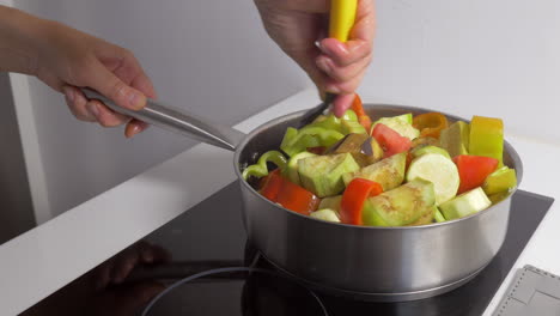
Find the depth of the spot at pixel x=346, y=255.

74.5 centimetres

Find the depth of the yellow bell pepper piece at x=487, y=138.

84.8 centimetres

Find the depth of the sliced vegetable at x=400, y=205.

76.1 centimetres

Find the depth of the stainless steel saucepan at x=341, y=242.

73.8 centimetres

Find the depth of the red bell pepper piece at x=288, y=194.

81.4 centimetres

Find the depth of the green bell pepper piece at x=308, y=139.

88.6 centimetres

